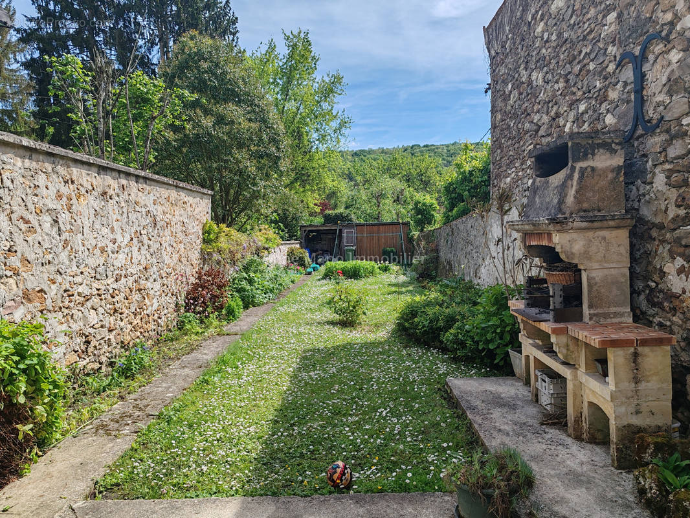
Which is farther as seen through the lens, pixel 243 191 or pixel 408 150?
pixel 408 150

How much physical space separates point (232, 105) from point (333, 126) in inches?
539

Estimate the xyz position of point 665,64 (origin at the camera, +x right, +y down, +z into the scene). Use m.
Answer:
(2.24, -1.36, 2.83)

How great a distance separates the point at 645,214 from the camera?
3.04 meters

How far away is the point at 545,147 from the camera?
3.54 m

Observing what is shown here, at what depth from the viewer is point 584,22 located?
393 cm

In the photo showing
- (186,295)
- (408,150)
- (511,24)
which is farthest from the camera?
(408,150)

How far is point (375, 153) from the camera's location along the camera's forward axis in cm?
5759

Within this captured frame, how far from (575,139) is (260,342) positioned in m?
5.32

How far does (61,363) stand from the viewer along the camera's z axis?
4.02 meters

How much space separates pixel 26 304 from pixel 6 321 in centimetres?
68

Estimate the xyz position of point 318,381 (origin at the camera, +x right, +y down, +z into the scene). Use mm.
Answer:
(-324, 1518, 5023)

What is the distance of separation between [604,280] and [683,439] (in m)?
1.09

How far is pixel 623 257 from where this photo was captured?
3.00 metres

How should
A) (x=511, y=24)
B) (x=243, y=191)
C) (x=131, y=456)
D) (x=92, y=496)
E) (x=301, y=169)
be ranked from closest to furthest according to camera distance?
(x=92, y=496)
(x=131, y=456)
(x=511, y=24)
(x=243, y=191)
(x=301, y=169)

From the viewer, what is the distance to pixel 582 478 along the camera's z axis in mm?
2443

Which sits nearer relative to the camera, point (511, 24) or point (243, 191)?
point (511, 24)

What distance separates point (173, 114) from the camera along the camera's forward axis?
12297 millimetres

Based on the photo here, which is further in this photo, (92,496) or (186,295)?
(186,295)

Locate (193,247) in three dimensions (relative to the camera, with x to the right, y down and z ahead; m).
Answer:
(-3.05, -0.23, 8.16)

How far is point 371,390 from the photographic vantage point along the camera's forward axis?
15.2 ft

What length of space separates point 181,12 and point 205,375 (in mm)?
20404

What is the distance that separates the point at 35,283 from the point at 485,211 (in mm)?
4708
